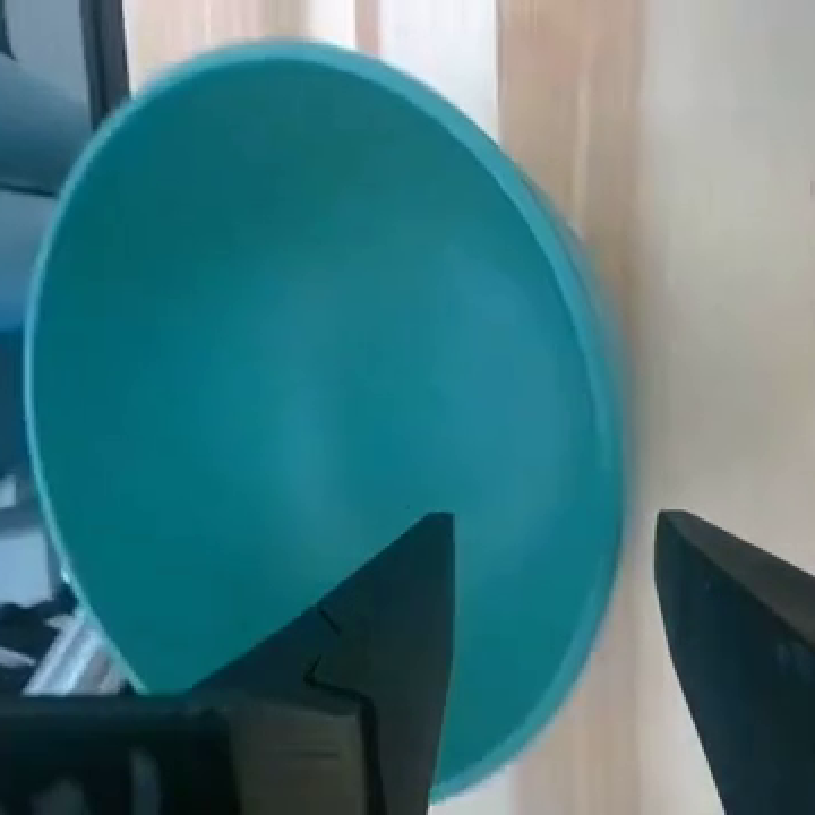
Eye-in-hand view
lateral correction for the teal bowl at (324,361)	Left
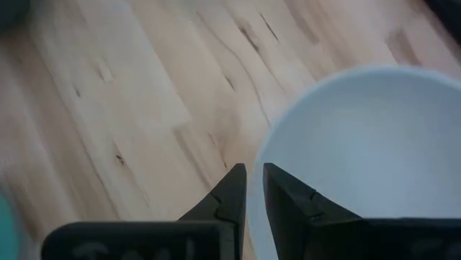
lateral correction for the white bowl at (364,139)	Right
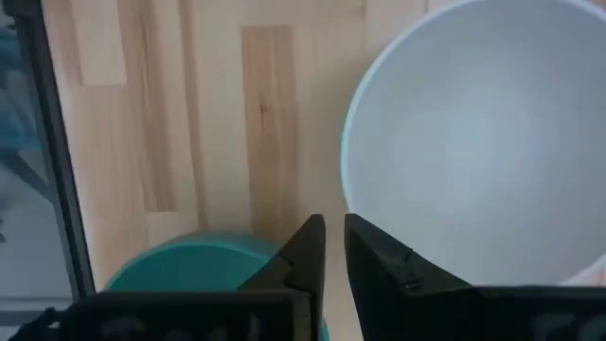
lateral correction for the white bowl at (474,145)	Right
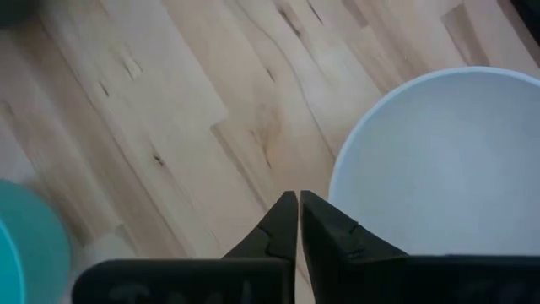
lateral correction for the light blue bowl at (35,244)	Left
